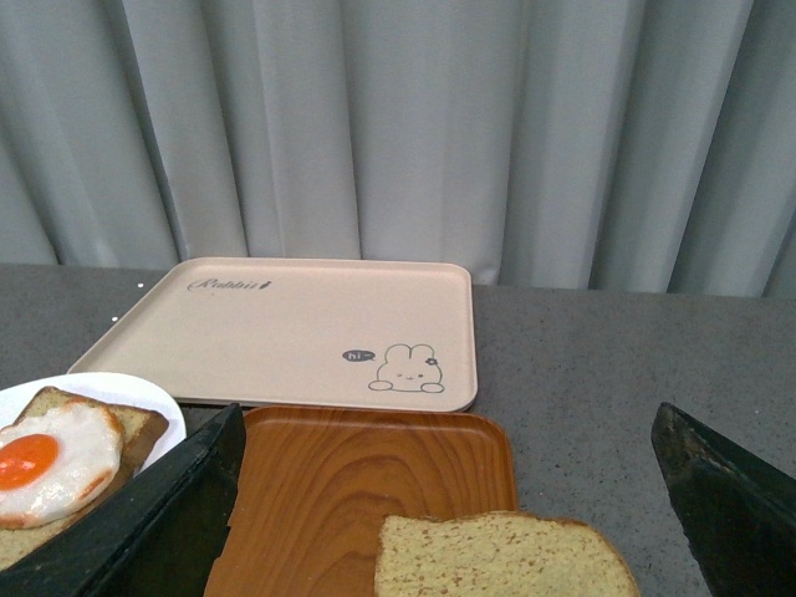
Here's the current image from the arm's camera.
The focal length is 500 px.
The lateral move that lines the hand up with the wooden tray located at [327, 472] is 6.2 cm left.
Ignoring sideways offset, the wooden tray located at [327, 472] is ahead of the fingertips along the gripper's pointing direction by 18.3 cm.
